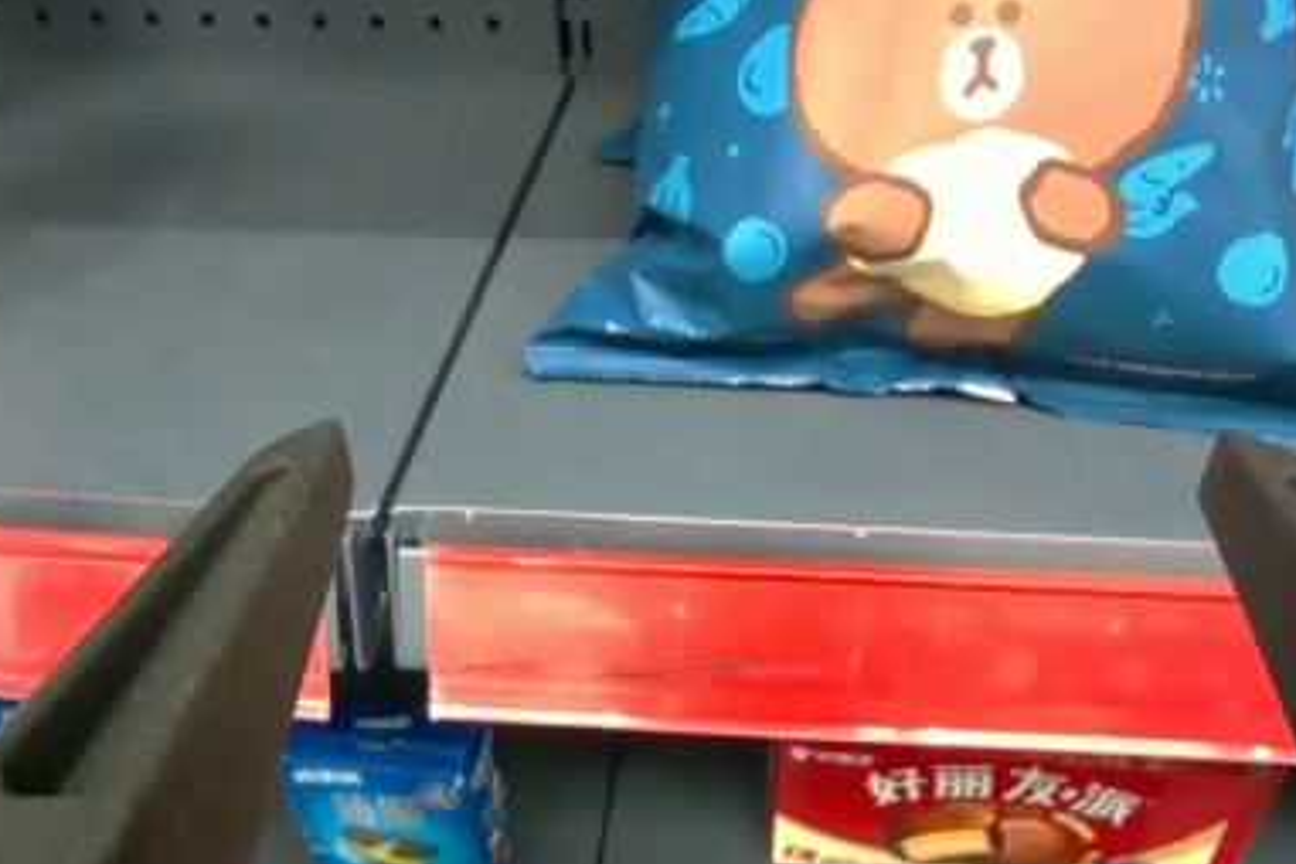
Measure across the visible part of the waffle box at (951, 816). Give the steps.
Physical span ~ 25.2 cm
Opposite edges: (775, 806), (1250, 835)
Span in the image = sqrt((1250 - 775)**2 + (835 - 806)**2) = 476 px
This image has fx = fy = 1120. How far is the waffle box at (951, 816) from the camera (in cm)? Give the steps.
Depth = focal length * physical span / span in the image = 1120 * 25.2 / 476 = 59.3 cm
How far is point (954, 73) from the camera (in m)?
0.24
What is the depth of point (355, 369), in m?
0.30
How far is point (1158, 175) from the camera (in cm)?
25.3
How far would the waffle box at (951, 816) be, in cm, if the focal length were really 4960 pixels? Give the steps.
Depth = focal length * physical span / span in the image = 4960 * 25.2 / 476 = 262.6 cm
